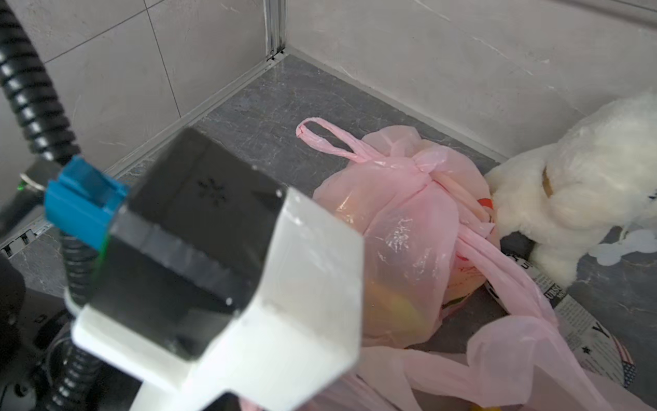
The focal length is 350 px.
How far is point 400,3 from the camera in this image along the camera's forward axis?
0.61 m

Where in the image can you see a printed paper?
[574,322]

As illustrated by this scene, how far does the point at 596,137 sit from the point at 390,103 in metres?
0.37

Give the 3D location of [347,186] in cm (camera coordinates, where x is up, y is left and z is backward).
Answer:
(2.0, -1.6, -39.3)

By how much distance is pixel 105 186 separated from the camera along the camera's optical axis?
0.199 feet

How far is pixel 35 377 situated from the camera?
0.330ft

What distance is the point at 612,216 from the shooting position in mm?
372

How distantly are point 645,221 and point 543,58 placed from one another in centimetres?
25.1

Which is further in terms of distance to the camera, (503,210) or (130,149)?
(130,149)

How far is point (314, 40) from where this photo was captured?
2.488 ft

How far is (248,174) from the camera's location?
0.211 ft

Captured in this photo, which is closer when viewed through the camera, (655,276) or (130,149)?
(655,276)

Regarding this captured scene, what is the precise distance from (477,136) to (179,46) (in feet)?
1.83

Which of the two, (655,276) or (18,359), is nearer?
(18,359)

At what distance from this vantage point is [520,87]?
0.58m

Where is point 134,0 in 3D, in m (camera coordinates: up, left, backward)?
(0.308, 0.311, -0.508)

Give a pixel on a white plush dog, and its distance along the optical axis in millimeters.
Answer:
[602, 181], 368 millimeters

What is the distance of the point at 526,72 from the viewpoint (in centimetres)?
56.3

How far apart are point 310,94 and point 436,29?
0.768ft
